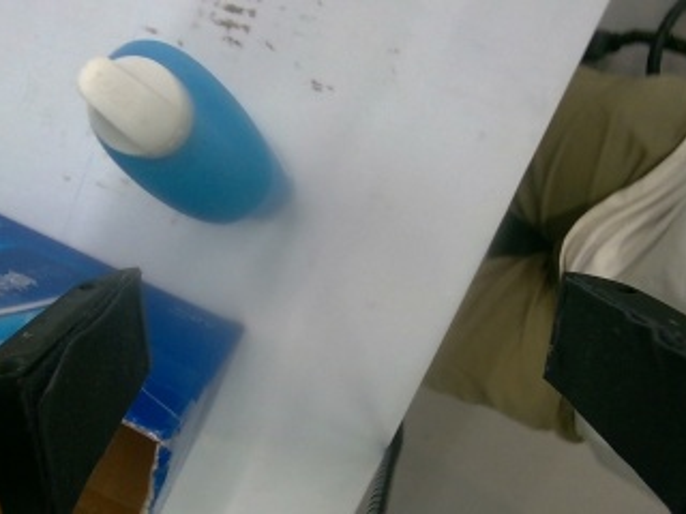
How wide does the white cap at (133, 93) measure (cm)? Answer in a sentence.

A gripper closing on the white cap at (133, 93) needs an opening of about 3.2 cm.

